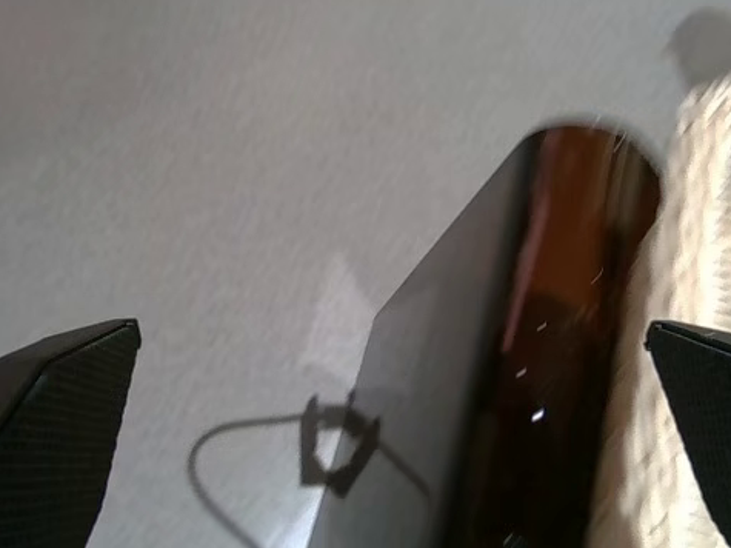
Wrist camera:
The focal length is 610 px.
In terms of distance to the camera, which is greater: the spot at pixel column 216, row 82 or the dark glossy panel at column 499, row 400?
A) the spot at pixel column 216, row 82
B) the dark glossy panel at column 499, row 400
A) the spot at pixel column 216, row 82

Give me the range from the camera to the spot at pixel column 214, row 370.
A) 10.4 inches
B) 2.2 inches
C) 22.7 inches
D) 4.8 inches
C) 22.7 inches

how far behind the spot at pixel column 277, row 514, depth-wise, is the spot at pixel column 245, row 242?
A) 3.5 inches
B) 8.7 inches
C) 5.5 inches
A) 3.5 inches

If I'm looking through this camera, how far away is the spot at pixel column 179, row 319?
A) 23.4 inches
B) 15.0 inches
A) 23.4 inches

